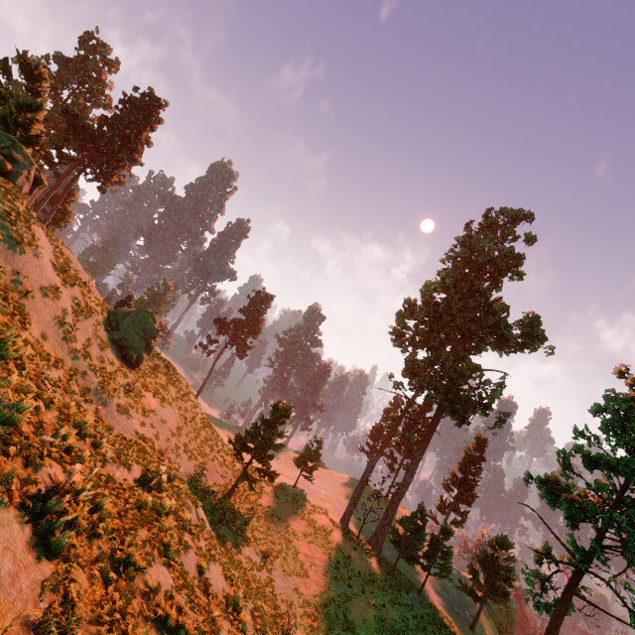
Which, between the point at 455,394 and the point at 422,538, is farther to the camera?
the point at 455,394

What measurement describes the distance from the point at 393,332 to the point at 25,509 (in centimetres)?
3531

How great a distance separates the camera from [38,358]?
1080cm

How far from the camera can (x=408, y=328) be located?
35.1 meters

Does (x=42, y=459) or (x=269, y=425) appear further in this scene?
(x=269, y=425)

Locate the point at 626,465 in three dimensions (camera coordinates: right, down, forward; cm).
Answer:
(1537, 738, 1579)

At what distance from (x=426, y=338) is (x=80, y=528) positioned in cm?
3376

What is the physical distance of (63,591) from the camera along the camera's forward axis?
14.3 ft

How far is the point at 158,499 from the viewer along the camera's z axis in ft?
31.8

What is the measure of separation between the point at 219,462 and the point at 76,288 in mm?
18550

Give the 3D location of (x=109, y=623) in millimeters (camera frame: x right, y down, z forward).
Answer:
(-3128, 4606, 4777)

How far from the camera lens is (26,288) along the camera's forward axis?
513 inches

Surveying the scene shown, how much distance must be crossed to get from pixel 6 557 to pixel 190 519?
916 cm

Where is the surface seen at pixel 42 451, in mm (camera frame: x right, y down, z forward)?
(-5098, 2489, 5879)

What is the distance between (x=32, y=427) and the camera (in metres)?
7.17

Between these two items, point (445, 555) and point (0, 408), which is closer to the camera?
point (0, 408)

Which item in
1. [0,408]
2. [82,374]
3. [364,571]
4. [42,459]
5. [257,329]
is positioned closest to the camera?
[0,408]

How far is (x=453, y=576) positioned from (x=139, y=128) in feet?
218

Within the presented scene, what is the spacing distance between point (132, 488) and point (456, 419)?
29.7 metres

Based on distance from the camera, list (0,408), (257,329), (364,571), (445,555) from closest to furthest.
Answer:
(0,408)
(364,571)
(445,555)
(257,329)

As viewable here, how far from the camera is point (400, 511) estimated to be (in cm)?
4662

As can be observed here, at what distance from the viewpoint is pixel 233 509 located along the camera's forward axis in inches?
974

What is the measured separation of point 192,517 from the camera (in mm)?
11828
